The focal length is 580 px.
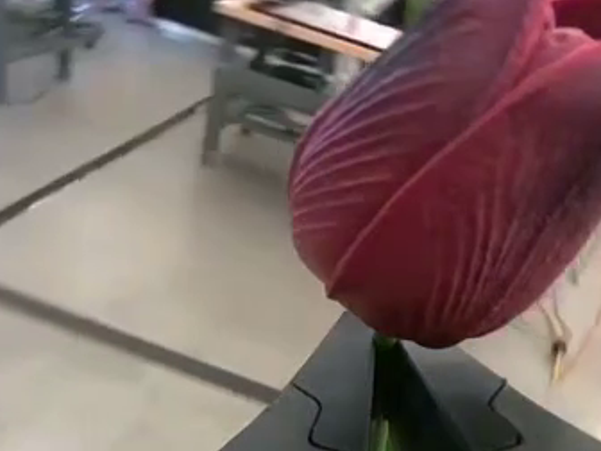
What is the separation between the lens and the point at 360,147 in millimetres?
77

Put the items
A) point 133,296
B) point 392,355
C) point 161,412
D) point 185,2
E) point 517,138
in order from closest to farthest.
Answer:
point 517,138 → point 392,355 → point 161,412 → point 133,296 → point 185,2

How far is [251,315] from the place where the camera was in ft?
7.098

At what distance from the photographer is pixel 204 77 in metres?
4.345

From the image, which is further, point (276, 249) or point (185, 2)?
point (185, 2)

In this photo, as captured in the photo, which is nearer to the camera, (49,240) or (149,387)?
(149,387)

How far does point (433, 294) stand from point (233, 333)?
2.023 metres

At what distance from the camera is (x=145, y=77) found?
4030 mm

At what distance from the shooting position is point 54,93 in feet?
11.342

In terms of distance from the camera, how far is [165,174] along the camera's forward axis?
9.629 feet

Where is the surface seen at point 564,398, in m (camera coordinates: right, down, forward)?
(1.026, 0.670, 2.176)

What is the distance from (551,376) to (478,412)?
248.6cm

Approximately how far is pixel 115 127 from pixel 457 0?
11.113 feet

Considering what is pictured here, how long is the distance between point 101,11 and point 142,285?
3.793 meters

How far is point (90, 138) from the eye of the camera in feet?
10.091

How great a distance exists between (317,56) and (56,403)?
2.035 meters

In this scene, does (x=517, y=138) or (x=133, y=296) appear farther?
(x=133, y=296)

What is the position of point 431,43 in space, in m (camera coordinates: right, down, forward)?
(0.016, -0.022, 0.072)

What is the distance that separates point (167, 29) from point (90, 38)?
39.04 inches

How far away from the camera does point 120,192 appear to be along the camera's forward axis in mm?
2697

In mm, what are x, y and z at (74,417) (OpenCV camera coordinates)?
(-614, 524, 1599)

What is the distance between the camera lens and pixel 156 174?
9.562ft

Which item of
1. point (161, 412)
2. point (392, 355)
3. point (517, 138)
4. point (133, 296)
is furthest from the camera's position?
point (133, 296)
